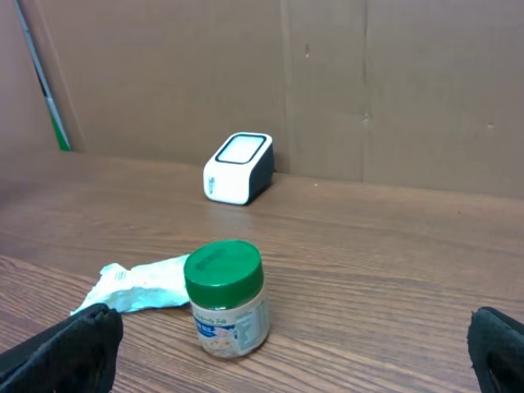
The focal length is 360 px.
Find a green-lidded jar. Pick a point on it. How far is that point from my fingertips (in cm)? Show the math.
Where the fingertips would meet: at (300, 325), depth: about 9.5 cm
Green-lidded jar: at (223, 269), depth: about 29.2 cm
Ahead = object depth - fingertip depth = 29.2 - 9.5 = 19.7 cm
Right of the fingertips: about -6.4 cm
Down from the fingertips: about 2.6 cm
Distance = sqrt(ahead^2 + right^2 + down^2) = sqrt(19.7^2 + (-6.4)^2 + 2.6^2) = 20.9 cm
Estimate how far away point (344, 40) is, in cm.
56.8
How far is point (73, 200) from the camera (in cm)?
63.9
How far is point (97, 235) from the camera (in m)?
0.522
